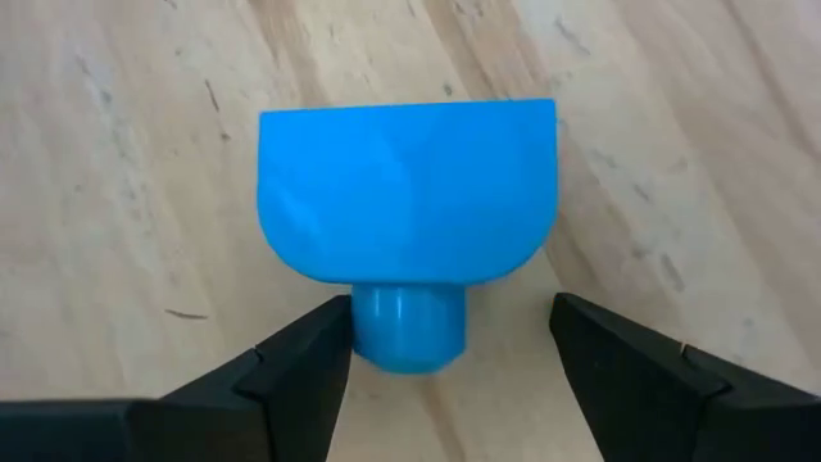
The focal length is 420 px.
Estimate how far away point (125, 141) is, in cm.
12.5
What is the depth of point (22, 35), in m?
0.130
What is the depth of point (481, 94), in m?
0.118
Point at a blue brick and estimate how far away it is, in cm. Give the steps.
Pixel: (409, 193)
Edges: (268, 244), (548, 233)
Span in pixels = sqrt((548 - 268)^2 + (244 - 233)^2) = 280 px
Real span ≈ 5.6 cm
Depth = focal length * real span / span in pixels = 420 * 5.6 / 280 = 8.4 cm
